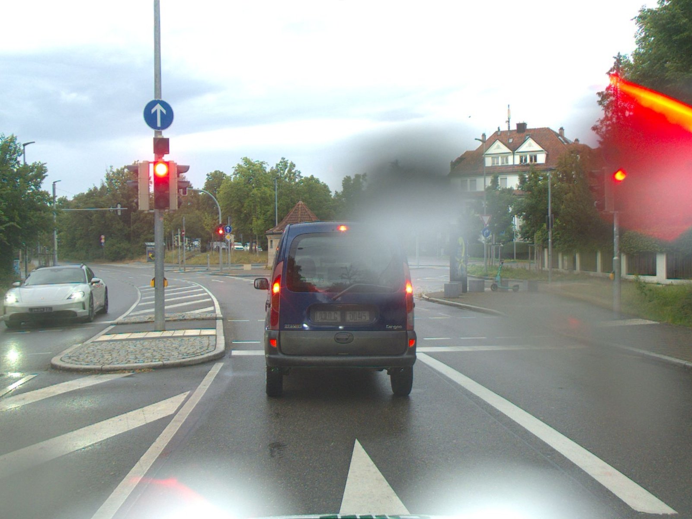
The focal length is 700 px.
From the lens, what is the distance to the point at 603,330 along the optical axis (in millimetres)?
13316

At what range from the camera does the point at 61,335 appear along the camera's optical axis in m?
14.3

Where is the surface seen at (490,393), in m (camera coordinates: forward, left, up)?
(7.72, -1.59, -1.41)

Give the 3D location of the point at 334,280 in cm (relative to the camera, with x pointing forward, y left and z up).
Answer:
(715, 11, -20)

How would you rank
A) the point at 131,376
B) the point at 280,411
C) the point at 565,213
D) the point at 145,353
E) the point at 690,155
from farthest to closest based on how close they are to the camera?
1. the point at 565,213
2. the point at 690,155
3. the point at 145,353
4. the point at 131,376
5. the point at 280,411

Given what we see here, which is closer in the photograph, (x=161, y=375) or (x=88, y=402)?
(x=88, y=402)

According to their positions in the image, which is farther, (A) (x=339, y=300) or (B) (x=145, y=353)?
(B) (x=145, y=353)

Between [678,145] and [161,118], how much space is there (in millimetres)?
11393

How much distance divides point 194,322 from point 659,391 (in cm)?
998

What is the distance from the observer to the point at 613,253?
4129 centimetres

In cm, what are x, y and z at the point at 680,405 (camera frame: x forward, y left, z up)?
(719, -342, -142)

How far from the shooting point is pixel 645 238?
37674mm

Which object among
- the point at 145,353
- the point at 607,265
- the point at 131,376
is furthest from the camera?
the point at 607,265

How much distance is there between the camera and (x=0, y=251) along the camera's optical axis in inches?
1526

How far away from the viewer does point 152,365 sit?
368 inches

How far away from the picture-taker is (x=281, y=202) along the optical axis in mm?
78215

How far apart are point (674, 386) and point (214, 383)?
17.7 feet

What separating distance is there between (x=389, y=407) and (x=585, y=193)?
1499 inches

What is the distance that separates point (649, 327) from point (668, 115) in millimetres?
4868

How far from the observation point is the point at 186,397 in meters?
7.54

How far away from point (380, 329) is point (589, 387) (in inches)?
109

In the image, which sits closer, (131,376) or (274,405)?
(274,405)

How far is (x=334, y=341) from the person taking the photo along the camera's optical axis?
7.05 m
